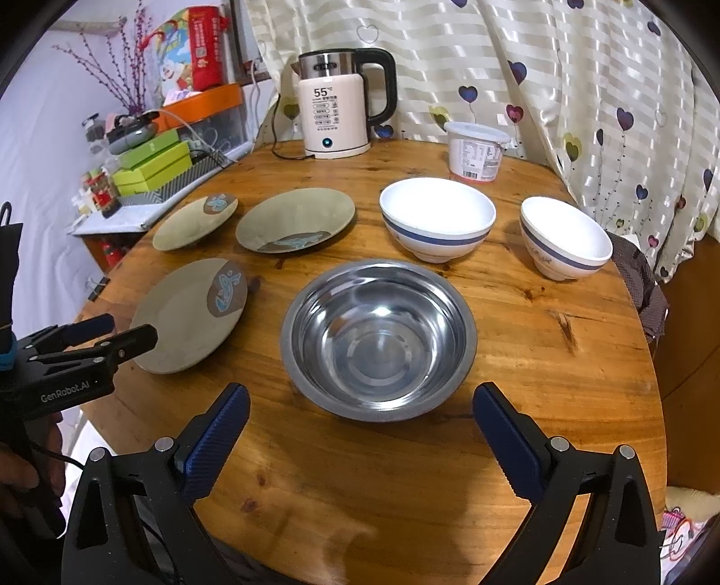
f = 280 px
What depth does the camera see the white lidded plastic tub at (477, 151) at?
The camera is 36.1 cm from the white lidded plastic tub at (477, 151).
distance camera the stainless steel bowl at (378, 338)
About 21.6 cm.
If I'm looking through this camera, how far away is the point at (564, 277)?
22.8 cm or so.
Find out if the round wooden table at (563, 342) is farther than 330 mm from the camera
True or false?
false
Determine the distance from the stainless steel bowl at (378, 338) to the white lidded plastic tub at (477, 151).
Estimated: 35.1 cm.
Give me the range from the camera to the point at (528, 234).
About 22.4 cm from the camera.
